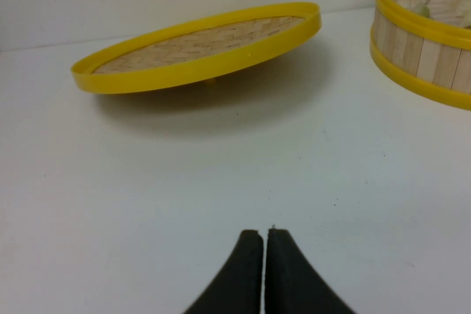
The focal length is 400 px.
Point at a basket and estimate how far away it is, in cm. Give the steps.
Pixel: (467, 67)
Endpoints: (441, 102), (462, 28)
Size in the image = √((462 − 441)² + (102 − 28)²) = 77 px
True size ≈ 7.0 cm
Depth = focal length × true size ÷ size in the image = 400 × 7.0 ÷ 77 = 36.4 cm
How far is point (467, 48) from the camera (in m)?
0.345
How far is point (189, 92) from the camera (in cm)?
43.0
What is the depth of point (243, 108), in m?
0.401
